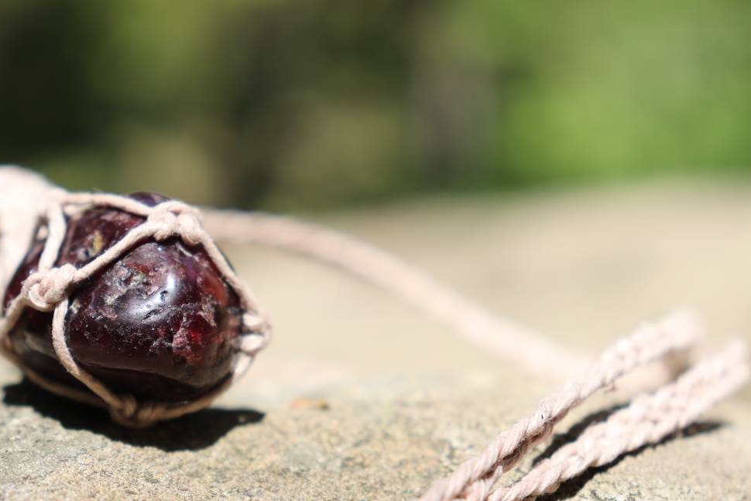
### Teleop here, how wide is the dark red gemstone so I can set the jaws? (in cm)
About 2.1 cm

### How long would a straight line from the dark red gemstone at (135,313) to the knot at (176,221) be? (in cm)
About 1.0 cm

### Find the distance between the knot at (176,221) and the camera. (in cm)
About 11.4 cm

